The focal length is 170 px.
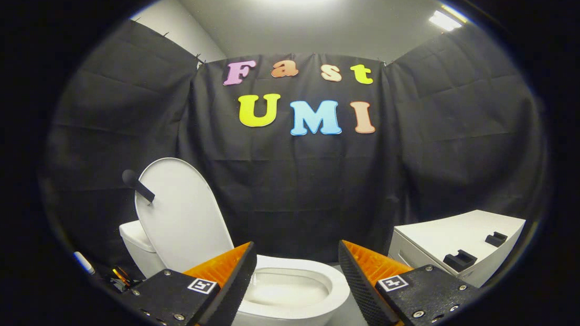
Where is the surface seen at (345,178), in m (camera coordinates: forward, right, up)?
(1.156, 0.387, -0.126)

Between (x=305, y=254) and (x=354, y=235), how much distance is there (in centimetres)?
41.0

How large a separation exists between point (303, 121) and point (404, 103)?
84.2cm

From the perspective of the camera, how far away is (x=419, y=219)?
888 millimetres

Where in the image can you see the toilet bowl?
[295,296]

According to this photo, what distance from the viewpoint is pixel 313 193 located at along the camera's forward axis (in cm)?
114.8

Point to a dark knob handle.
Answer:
(137,184)

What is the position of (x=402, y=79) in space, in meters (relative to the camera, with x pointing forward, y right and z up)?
(1.072, 0.945, 0.841)

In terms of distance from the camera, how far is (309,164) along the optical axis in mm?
1162

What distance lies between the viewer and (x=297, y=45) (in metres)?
1.88

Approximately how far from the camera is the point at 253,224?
1.13m

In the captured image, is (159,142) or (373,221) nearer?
(159,142)

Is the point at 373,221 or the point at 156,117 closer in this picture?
the point at 156,117

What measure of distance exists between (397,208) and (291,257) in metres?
0.91

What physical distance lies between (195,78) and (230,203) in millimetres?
1242

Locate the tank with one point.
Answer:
(135, 243)

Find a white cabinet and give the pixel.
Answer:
(458, 243)

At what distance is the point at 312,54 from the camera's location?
48.55 inches

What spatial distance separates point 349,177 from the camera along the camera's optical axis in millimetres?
1156

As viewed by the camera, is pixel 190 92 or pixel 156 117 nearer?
pixel 156 117

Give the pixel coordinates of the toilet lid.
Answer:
(182, 212)

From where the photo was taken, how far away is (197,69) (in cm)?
118.2
